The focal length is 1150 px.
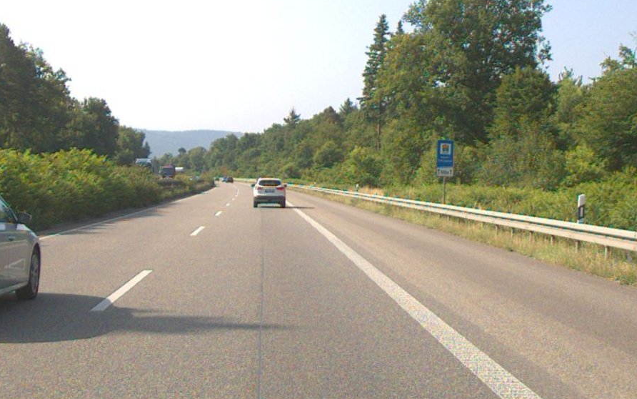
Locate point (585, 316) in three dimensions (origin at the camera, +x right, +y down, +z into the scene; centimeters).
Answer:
(305, 127, 1330)

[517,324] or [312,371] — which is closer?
[312,371]

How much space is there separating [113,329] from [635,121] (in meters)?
69.4

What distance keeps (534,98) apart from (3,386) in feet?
221

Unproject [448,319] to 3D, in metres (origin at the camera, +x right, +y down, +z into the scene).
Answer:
(1.44, 1.27, 12.91)

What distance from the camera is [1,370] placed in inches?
361

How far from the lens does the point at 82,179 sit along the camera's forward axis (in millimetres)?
42670

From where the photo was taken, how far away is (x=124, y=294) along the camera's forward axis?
50.1 ft

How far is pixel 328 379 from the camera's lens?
8.98 m

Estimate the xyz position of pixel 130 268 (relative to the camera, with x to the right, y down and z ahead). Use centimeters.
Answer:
(-315, 110, 1922)

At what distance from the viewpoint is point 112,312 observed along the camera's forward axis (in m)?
13.0

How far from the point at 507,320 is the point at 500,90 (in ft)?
210

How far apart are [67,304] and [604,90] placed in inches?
2705

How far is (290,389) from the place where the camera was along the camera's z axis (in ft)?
27.7

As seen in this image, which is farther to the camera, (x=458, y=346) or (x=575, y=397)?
(x=458, y=346)

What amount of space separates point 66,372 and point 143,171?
6297cm

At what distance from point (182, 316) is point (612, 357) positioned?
4879 mm

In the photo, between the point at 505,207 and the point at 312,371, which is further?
the point at 505,207

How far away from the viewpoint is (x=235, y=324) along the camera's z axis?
12.1 meters

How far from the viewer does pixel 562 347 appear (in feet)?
35.4

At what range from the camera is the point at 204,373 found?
9.10 metres

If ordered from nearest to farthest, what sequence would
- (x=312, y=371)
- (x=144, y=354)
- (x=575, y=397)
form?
1. (x=575, y=397)
2. (x=312, y=371)
3. (x=144, y=354)

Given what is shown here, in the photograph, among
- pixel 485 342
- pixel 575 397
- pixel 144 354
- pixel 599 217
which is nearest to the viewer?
pixel 575 397
